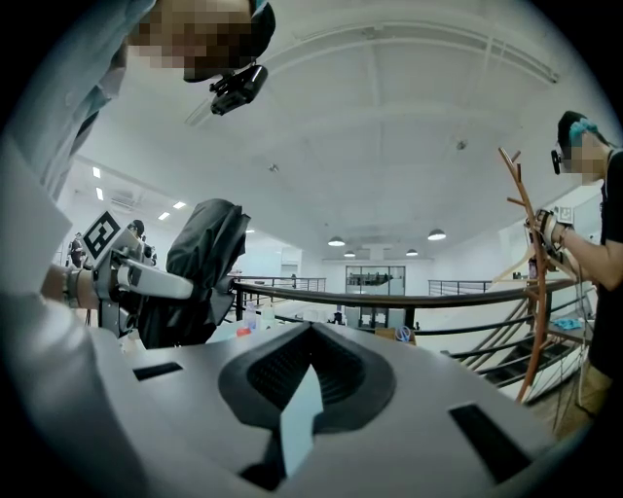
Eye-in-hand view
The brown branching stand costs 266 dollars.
(1) Can you tell how far pixel (357, 194) is from the camera? Measure in m.
Solution: 3.96
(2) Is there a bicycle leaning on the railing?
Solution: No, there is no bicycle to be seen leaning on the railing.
(3) Could you estimate how far pixel (389, 142) is from the camera? Measure in m.
Solution: 2.26
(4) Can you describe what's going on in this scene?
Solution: Two people wearing head-mounted gear are in a bright indoor space with a white ceiling and dark railings. The one on the left has a device with a black-and-white square marker near the hand and a dark, fabric-like item beside it, while the one on the right stands by a brown branching stand. A pale device surface with a black textured piece fills the foreground.
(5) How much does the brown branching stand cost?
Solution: The brown branching stand costs 266 dollars.
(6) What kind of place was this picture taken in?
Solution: A large indoor room with railings
(7) What's the z-distance of the white ceiling at pixel (389, 127) from the camera? Measure in m.
Solution: 1.95
